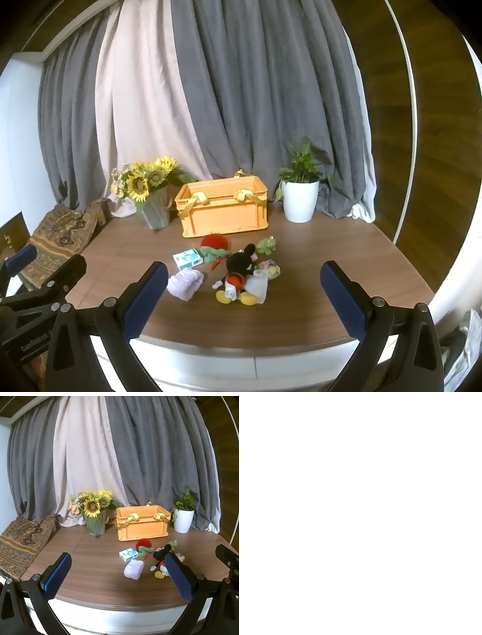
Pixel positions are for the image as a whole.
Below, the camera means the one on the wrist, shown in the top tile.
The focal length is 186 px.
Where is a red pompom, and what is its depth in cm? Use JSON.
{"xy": [213, 241], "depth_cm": 50.0}
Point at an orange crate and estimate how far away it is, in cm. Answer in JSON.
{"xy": [224, 208], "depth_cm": 58.2}
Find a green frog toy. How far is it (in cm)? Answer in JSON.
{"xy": [266, 245], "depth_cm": 49.9}
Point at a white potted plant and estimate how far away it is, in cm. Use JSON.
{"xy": [301, 193], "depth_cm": 59.6}
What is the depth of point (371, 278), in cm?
36.6
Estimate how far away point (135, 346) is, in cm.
28.4
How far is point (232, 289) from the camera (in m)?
0.355
